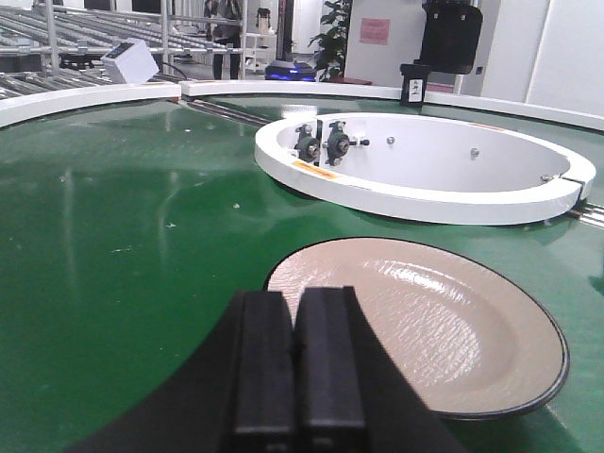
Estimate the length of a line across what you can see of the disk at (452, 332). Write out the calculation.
True size ≈ 21.6 cm
Opposite edges: (319, 243), (550, 399)
Apparent size = sqrt((550 - 319)^2 + (399 - 243)^2) = 279 px
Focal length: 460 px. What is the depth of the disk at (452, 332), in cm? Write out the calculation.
Distance from the camera = focal length * true size / apparent size = 460 * 21.6 / 279 = 35.6 cm
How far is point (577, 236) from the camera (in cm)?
60.7
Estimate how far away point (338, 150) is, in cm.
107.1
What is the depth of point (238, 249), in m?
0.506
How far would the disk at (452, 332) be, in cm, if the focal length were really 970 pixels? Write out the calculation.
Distance from the camera = focal length * true size / apparent size = 970 * 21.6 / 279 = 75.1 cm
